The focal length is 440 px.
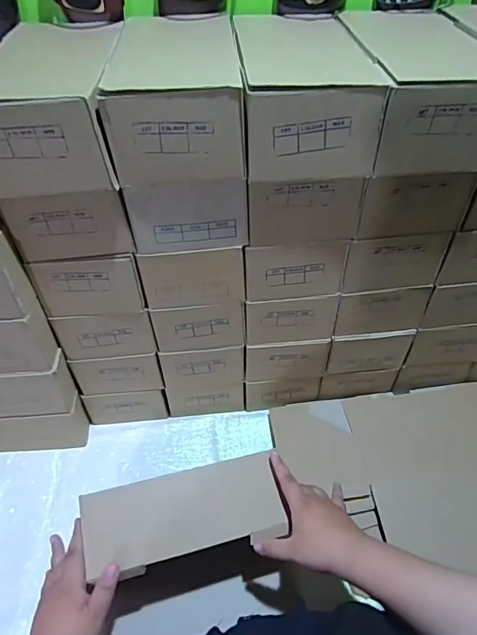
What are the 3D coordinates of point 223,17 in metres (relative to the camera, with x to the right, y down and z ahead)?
(-0.021, -0.402, 0.587)

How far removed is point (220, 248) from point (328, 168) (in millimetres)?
165

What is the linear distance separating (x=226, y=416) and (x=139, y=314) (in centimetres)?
31.5

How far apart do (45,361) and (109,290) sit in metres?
0.147

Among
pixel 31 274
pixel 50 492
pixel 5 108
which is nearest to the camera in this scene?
pixel 5 108

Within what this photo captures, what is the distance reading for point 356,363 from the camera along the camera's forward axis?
2.529 feet

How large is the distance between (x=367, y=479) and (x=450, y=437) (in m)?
0.181

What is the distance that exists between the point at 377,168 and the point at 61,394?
55.7 centimetres

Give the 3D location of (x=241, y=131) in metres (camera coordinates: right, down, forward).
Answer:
(0.003, -0.191, 0.447)

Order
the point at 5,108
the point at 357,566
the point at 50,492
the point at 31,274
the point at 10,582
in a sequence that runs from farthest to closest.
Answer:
the point at 50,492, the point at 10,582, the point at 31,274, the point at 357,566, the point at 5,108

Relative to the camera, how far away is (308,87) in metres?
0.422

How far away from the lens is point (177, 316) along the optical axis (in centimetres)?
64.9

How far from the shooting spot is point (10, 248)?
1.723 ft

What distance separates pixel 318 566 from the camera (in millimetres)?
500

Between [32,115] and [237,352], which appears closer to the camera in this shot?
[32,115]

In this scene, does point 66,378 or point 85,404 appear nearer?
point 66,378

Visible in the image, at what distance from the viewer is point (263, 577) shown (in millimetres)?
640

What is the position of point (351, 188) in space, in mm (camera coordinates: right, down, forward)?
(136, -154, 521)

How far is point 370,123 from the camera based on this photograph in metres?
0.449

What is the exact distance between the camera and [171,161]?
465mm

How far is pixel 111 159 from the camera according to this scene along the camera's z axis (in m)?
0.459

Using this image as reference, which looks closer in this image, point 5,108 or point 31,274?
point 5,108

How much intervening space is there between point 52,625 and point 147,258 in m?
0.426
